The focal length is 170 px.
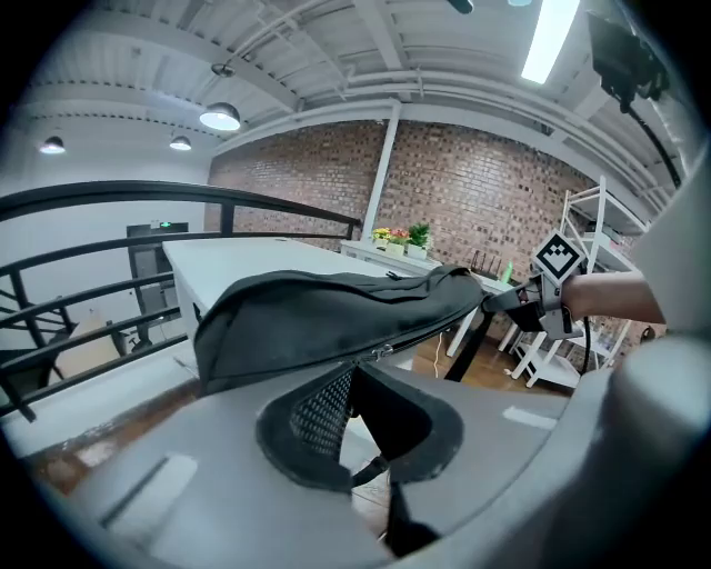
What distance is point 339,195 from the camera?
2164 millimetres

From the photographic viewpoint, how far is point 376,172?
189.0 centimetres

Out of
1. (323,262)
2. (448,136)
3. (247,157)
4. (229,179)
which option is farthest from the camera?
(229,179)

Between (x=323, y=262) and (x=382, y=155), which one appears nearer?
(x=323, y=262)

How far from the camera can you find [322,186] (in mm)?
2242

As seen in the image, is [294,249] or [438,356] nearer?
[294,249]

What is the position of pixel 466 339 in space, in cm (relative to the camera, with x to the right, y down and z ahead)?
(125.2, 66.8, 165.2)

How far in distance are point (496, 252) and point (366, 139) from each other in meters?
2.119

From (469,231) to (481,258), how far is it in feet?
1.062

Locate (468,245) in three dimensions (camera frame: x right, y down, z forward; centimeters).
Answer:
(124.0, -39.4, 163.0)

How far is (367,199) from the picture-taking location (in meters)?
2.012

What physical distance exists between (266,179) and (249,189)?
1.995ft

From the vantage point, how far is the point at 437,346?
1.523 m

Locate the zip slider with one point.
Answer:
(381, 352)

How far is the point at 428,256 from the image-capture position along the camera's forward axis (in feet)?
6.058

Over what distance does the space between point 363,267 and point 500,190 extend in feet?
6.311

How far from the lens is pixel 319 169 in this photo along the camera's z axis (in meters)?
2.208

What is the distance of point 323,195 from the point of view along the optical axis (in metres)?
2.262
